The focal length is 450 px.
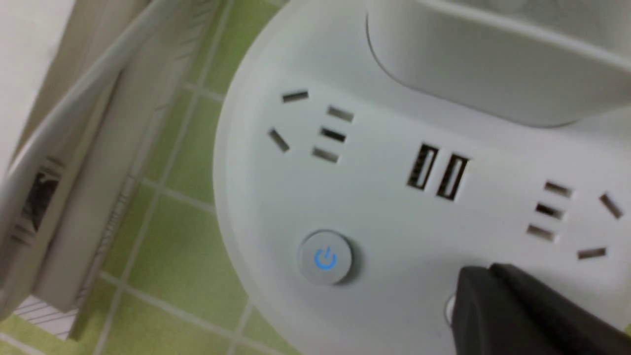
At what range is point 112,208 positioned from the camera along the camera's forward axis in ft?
0.550

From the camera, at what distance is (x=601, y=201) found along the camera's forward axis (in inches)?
4.92

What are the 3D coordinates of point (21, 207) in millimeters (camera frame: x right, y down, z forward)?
(-93, 8, 142)

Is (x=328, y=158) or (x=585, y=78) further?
(x=328, y=158)

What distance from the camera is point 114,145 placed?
0.166m

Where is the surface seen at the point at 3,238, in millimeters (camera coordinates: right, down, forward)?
(-97, 18, 139)

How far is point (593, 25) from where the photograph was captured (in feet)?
0.410

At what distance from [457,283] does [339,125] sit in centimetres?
5.7

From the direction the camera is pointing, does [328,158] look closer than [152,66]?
Yes

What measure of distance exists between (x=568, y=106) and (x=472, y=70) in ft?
0.079

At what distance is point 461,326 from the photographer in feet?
0.373

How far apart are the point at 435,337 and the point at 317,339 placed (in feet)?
0.114

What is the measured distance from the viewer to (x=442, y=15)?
7.8 centimetres

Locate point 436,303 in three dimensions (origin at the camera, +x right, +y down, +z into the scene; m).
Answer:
(0.035, 0.035, 0.129)

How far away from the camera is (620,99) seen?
0.088 meters

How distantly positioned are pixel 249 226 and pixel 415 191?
5.1 cm

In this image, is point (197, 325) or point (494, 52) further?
point (197, 325)

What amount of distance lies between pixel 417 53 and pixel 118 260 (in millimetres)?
133

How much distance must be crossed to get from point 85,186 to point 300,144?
0.088 m

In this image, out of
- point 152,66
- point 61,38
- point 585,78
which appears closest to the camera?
point 585,78

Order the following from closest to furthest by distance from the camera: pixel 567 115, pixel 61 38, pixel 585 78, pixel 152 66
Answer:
pixel 585 78 < pixel 567 115 < pixel 61 38 < pixel 152 66

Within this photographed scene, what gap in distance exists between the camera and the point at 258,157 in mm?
135

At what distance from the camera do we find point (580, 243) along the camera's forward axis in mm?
125
